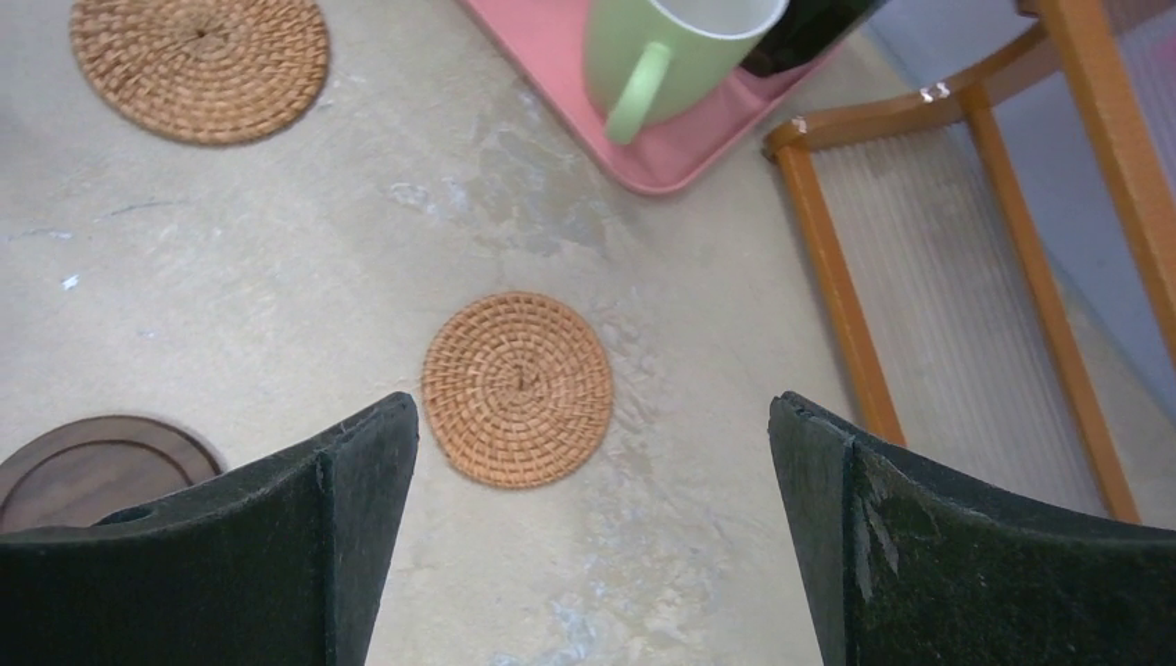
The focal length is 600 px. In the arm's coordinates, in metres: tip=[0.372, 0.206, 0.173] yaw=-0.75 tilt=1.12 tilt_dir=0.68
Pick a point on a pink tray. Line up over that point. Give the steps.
Pink tray: pixel (655, 165)
Spot straight below the gripper: (503, 437)
Offset right in the picture ≈ 0.081 m
Offset up in the picture ≈ 0.156 m
Picture right, in the arm's axes = (cos(yaw), sin(yaw)) = (cos(-0.75), sin(-0.75)) = (0.732, -0.682)
Picture up, in the arm's axes = (-sin(yaw), cos(yaw)) = (0.682, 0.732)
Move = offset right * picture right + offset up * picture up = 0.081 * (0.732, -0.682) + 0.156 * (0.682, 0.732) = (0.166, 0.059) m
New position = tip + move = (0.372, 0.206) + (0.166, 0.059) = (0.538, 0.265) m
Distance to move = sqrt(0.166^2 + 0.059^2) = 0.176 m
Already lined up (within 0.02 m)? 0.176 >= 0.02, so no
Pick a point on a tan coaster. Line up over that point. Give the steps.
Tan coaster: pixel (516, 382)
Spot straight below the gripper: (503, 437)
Offset right in the picture ≈ 0.005 m
Offset up in the picture ≈ 0.027 m
Picture right, in the arm's axes = (cos(yaw), sin(yaw)) = (cos(-0.75), sin(-0.75)) = (0.732, -0.682)
Picture up, in the arm's axes = (-sin(yaw), cos(yaw)) = (0.682, 0.732)
Move = offset right * picture right + offset up * picture up = 0.005 * (0.732, -0.682) + 0.027 * (0.682, 0.732) = (0.022, 0.016) m
New position = tip + move = (0.372, 0.206) + (0.022, 0.016) = (0.394, 0.222) m
Distance to move = sqrt(0.022^2 + 0.016^2) = 0.027 m
Already lined up (within 0.02 m)? 0.027 >= 0.02, so no
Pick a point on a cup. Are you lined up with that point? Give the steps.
Cup: pixel (667, 47)
Spot straight below the gripper: (503, 437)
Offset right in the picture ≈ 0.052 m
Offset up in the picture ≈ 0.163 m
Picture right, in the arm's axes = (cos(yaw), sin(yaw)) = (cos(-0.75), sin(-0.75)) = (0.732, -0.682)
Picture up, in the arm's axes = (-sin(yaw), cos(yaw)) = (0.682, 0.732)
Move = offset right * picture right + offset up * picture up = 0.052 * (0.732, -0.682) + 0.163 * (0.682, 0.732) = (0.149, 0.084) m
New position = tip + move = (0.372, 0.206) + (0.149, 0.084) = (0.521, 0.290) m
Distance to move = sqrt(0.149^2 + 0.084^2) = 0.171 m
Lined up (within 0.02 m)? 0.171 >= 0.02, so no
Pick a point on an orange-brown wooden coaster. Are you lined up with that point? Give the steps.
Orange-brown wooden coaster: pixel (108, 464)
Spot straight below the gripper: (503, 437)
Offset right in the picture ≈ -0.166 m
Offset up in the picture ≈ -0.014 m
Picture right, in the arm's axes = (cos(yaw), sin(yaw)) = (cos(-0.75), sin(-0.75)) = (0.732, -0.682)
Picture up, in the arm's axes = (-sin(yaw), cos(yaw)) = (0.682, 0.732)
Move = offset right * picture right + offset up * picture up = -0.166 * (0.732, -0.682) + (-0.014) * (0.682, 0.732) = (-0.131, 0.103) m
New position = tip + move = (0.372, 0.206) + (-0.131, 0.103) = (0.241, 0.309) m
Distance to move = sqrt((-0.131)^2 + 0.103^2) = 0.167 m
Lined up (within 0.02 m)? 0.167 >= 0.02, so no
